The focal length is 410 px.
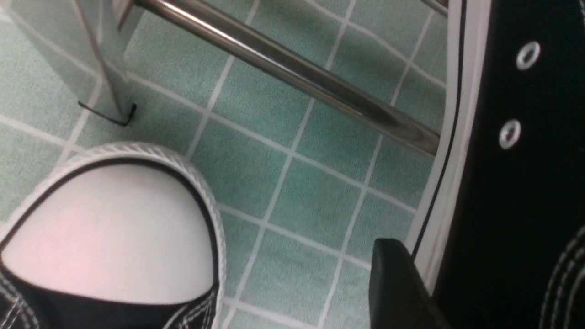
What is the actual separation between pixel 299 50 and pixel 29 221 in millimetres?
150

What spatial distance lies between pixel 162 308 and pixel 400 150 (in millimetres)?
162

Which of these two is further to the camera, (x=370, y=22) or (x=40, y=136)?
(x=370, y=22)

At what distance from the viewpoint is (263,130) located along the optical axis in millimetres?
217

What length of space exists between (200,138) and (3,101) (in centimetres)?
8.3

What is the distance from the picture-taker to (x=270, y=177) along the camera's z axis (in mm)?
216

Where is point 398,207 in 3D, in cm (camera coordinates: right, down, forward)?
(6.1, 2.2, 24.4)

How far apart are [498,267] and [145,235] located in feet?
0.362

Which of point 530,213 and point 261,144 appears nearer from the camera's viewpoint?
point 530,213

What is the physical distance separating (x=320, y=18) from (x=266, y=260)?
13.6 centimetres

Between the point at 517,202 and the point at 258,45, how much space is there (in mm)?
96

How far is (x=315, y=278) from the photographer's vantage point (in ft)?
0.727

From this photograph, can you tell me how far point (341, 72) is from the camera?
23.3 cm

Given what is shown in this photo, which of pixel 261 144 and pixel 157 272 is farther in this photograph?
pixel 261 144

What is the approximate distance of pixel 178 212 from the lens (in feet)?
0.482

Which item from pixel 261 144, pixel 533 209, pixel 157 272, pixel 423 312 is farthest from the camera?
pixel 261 144

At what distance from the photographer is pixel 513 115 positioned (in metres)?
0.128

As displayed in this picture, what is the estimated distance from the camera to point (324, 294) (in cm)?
22.3

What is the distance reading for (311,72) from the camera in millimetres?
152

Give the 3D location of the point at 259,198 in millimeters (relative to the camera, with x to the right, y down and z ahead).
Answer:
(-18, 15, 214)

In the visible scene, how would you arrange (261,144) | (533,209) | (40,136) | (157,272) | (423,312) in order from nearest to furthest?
(423,312) → (533,209) → (157,272) → (40,136) → (261,144)

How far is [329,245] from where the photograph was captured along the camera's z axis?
0.226 metres

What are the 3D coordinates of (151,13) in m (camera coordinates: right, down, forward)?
(-0.069, -0.075, 0.199)
